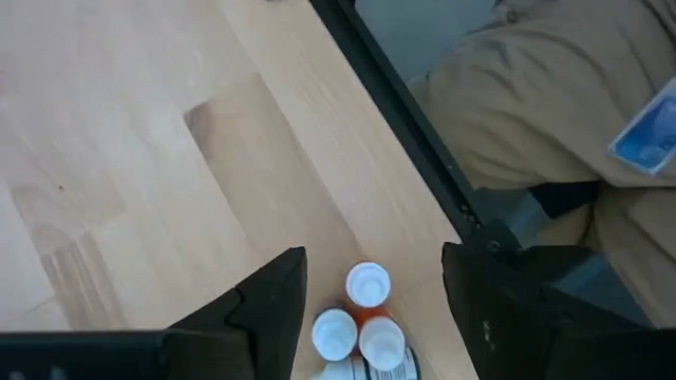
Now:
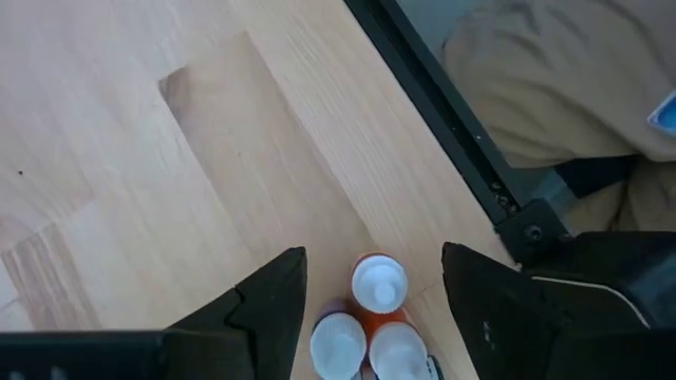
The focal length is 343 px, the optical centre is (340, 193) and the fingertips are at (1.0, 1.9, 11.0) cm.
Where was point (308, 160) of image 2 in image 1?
[309, 182]
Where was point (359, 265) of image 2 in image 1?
[352, 270]
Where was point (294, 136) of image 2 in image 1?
[297, 161]
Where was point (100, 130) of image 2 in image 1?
[132, 153]
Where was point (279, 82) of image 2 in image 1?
[286, 116]
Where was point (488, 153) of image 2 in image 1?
[458, 181]
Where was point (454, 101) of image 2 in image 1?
[430, 137]
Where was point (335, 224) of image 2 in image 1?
[331, 236]
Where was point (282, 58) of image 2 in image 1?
[289, 96]
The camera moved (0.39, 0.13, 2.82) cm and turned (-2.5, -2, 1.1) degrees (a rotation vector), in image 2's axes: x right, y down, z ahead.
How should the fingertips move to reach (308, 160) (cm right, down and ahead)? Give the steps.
Match in image 1: (309, 182)
Lens distortion: small
With the camera's turn undone = (309, 182) rotated by (2.5, 2, -1.1) degrees = (321, 168)
Disparity in x = 321 - 308 = 13 px
Pixels from centre = 321 - 340 = -19 px
Depth = (focal length × move right - pixels from centre × move ahead) / disparity = (343 × 0.39 - (-19) × 2.82) / 13 = (133.77 - (-53.58)) / 13 = 187.35 / 13 = 14.4 cm
Right of the camera = (x - centre x) × depth / focal length = (308 - 340) × 14.4 / 343 = -1.3 cm
Down from the camera = (y - centre y) × depth / focal length = (160 - 193) × 14.4 / 343 = -1.4 cm
Offset = (right, down, depth) - fingertips = (-1.3, -1.4, 14.4) - (1.0, 1.9, 11.0) = (-2.3, -3.3, 3.4) cm
Would the fingertips close on that exact spot? no
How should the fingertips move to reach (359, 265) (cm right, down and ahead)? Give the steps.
Match in image 1: (352, 270)
Lens distortion: small
With the camera's turn undone = (352, 270) rotated by (2.5, 2, -1.1) degrees = (365, 254)
Disparity in y = 254 - 265 = -11 px
Pixels from centre = 254 - 193 = 61 px
Depth = (focal length × move down - pixels from centre × move ahead) / disparity = (343 × 0.13 - 61 × 2.82) / (-11) = (44.59 - 172.02) / (-11) = -127.43 / (-11) = 11.6 cm
Right of the camera = (x - centre x) × depth / focal length = (359 - 340) × 11.6 / 343 = 0.6 cm
Down from the camera = (y - centre y) × depth / focal length = (265 - 193) × 11.6 / 343 = 2.4 cm
Offset = (right, down, depth) - fingertips = (0.6, 2.4, 11.6) - (1.0, 1.9, 11.0) = (-0.4, 0.5, 0.6) cm
Would the fingertips close on that exact spot? yes
